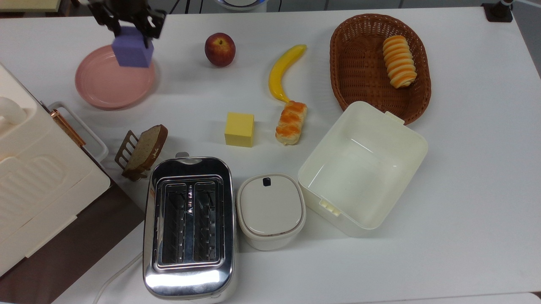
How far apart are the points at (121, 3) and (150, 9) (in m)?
0.073
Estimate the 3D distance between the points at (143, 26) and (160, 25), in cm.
4.0
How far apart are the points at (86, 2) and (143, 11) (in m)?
0.117
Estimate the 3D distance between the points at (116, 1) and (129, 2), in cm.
2.1
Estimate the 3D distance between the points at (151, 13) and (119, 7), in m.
0.068
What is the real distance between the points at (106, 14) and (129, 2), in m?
0.130
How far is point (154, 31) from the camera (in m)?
0.725
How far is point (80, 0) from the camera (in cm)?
57.1
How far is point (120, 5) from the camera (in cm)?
63.5
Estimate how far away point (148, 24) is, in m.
0.741
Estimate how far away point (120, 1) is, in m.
0.625
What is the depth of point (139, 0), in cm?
64.0
